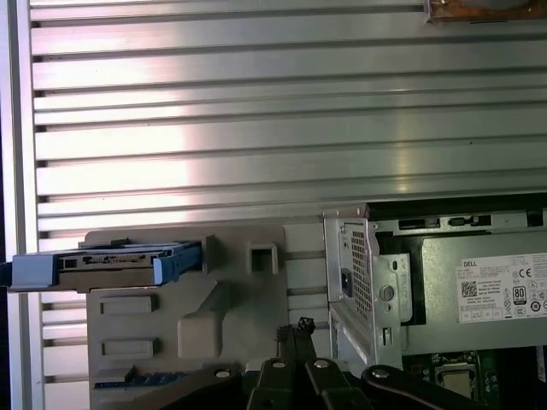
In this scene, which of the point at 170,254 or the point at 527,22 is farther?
the point at 527,22

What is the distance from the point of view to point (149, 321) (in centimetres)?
36.2

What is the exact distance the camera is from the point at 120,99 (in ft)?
1.24

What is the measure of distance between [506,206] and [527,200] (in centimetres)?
1.4

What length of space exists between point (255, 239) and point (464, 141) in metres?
0.26

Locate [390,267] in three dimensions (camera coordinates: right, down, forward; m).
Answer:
(0.073, 0.036, 0.209)

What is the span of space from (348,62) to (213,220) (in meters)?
0.23

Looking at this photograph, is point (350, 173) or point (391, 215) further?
point (350, 173)

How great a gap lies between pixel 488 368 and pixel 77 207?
483 mm

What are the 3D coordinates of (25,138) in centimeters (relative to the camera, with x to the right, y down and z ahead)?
(-27.8, -8.0, 37.6)

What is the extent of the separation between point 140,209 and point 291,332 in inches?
10.84

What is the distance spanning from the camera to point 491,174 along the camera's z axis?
15.13 inches

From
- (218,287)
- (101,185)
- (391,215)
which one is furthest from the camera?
(101,185)

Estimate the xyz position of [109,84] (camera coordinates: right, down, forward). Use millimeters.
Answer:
(-183, -141, 378)

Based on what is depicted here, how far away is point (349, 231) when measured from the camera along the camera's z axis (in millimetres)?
319

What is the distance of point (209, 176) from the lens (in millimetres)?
378

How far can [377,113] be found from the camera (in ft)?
1.26

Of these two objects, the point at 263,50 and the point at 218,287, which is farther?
the point at 263,50

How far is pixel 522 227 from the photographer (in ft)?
0.72

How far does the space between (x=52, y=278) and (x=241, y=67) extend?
28.4cm

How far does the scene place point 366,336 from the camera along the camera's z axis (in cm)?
25.8

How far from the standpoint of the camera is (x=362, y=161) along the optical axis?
1.253ft

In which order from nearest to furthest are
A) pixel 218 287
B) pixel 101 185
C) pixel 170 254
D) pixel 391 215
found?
pixel 391 215 < pixel 170 254 < pixel 218 287 < pixel 101 185
